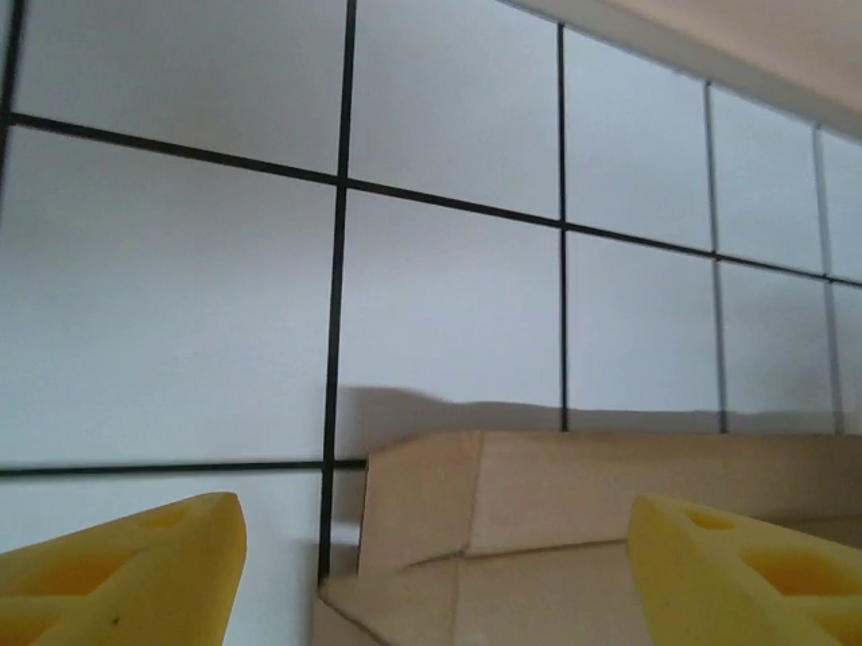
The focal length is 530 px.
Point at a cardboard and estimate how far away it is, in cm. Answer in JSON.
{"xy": [472, 491], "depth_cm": 20.1}
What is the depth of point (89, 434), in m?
0.15
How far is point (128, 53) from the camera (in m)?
0.17
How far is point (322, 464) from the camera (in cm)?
17.9
